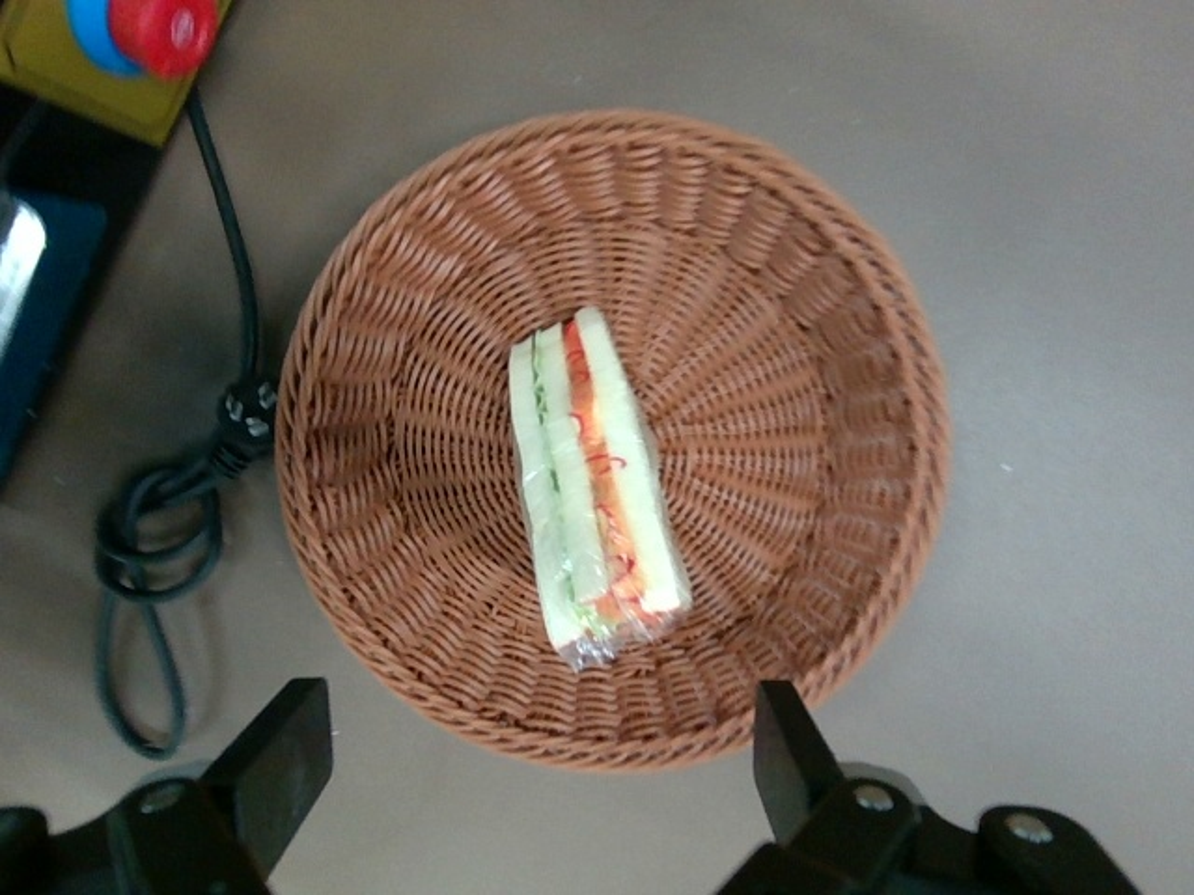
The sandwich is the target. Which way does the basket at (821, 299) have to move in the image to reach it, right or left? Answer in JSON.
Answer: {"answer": "left"}
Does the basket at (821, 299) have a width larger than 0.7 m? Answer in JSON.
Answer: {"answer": false}
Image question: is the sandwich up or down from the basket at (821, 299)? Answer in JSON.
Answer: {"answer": "down"}
